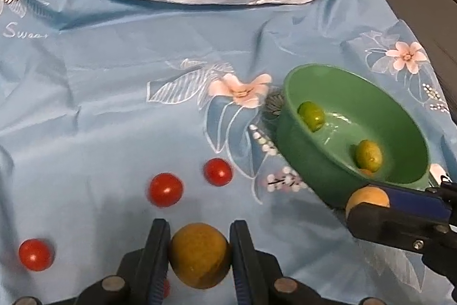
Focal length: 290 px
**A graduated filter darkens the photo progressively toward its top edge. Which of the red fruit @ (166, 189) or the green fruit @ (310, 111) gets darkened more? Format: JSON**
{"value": "the green fruit"}

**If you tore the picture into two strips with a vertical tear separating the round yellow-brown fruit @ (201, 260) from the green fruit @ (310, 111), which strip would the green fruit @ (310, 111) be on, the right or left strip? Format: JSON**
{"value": "right"}

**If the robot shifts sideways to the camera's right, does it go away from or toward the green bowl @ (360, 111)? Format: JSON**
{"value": "toward"}

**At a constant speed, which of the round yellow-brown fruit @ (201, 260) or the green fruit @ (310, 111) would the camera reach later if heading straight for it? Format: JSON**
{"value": "the green fruit"}

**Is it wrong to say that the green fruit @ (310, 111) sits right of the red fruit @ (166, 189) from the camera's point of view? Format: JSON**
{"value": "no"}

